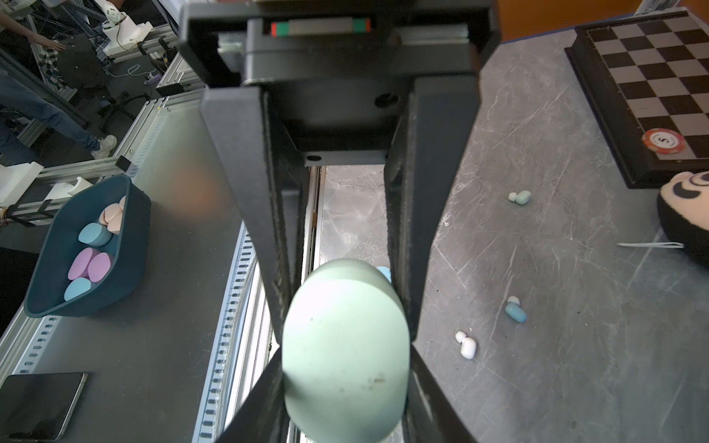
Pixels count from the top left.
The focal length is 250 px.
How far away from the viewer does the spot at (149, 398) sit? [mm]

346 mm

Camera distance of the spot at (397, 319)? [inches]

2.9 in

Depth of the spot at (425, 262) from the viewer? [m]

0.081 m

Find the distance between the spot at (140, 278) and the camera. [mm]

440 mm

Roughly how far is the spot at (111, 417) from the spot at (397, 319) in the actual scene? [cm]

49.4 cm

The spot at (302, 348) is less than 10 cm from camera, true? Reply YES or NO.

YES

